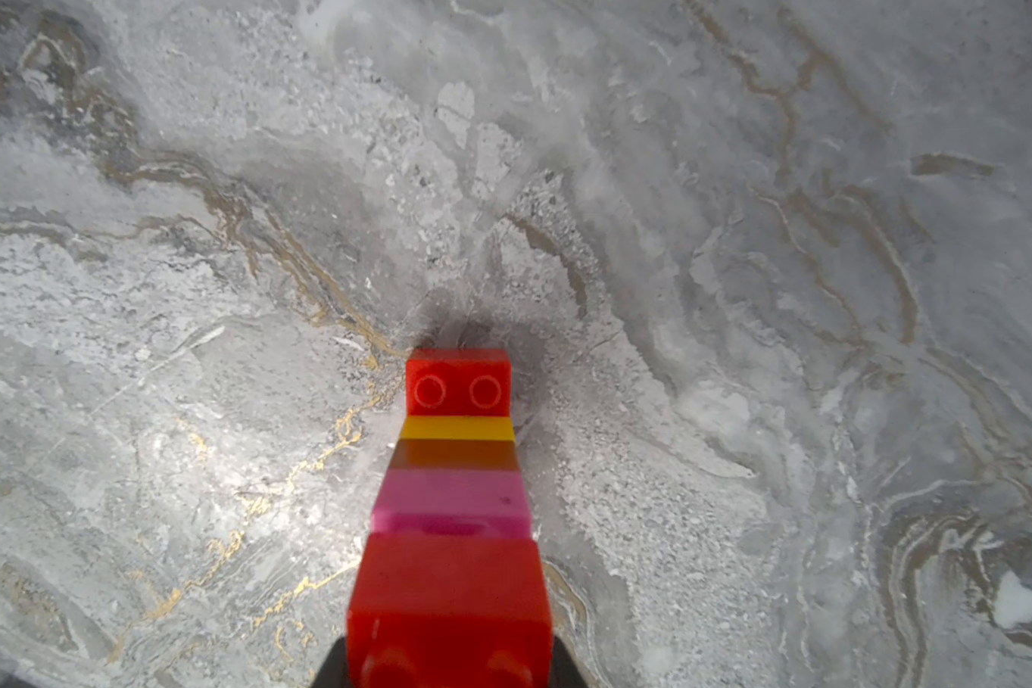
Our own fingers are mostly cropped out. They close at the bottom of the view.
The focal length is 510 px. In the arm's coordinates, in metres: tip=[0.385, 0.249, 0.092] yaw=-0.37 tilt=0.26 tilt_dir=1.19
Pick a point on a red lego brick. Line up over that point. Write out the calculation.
Red lego brick: at (456, 382)
Where the gripper would land: (455, 668)
Gap right in the image ≈ 0.000 m
Gap up in the image ≈ 0.039 m
Image right, in the arm's axes = (cos(yaw), sin(yaw)) = (cos(-0.37), sin(-0.37)) = (0.932, -0.362)
Image up, in the arm's axes = (-sin(yaw), cos(yaw)) = (0.362, 0.932)
Move = gap right × image right + gap up × image up = 0.000 × (0.932, -0.362) + 0.039 × (0.362, 0.932) = (0.014, 0.036) m
New position = tip + move = (0.385, 0.249) + (0.014, 0.036) = (0.399, 0.285) m
Distance to move = √(0.014² + 0.036²) = 0.039 m
Lined up already (within 0.02 m)? 0.039 ≥ 0.02, so no
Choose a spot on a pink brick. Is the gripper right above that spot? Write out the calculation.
Pink brick: at (446, 502)
Where the gripper would land: (455, 668)
Gap right in the image ≈ -0.002 m
Gap up in the image ≈ 0.024 m
Image right, in the arm's axes = (cos(yaw), sin(yaw)) = (cos(-0.37), sin(-0.37)) = (0.932, -0.362)
Image up, in the arm's axes = (-sin(yaw), cos(yaw)) = (0.362, 0.932)
Move = gap right × image right + gap up × image up = -0.002 × (0.932, -0.362) + 0.024 × (0.362, 0.932) = (0.007, 0.023) m
New position = tip + move = (0.385, 0.249) + (0.007, 0.023) = (0.392, 0.272) m
Distance to move = √(0.007² + 0.023²) = 0.024 m
Lined up (within 0.02 m)? 0.024 ≥ 0.02, so no
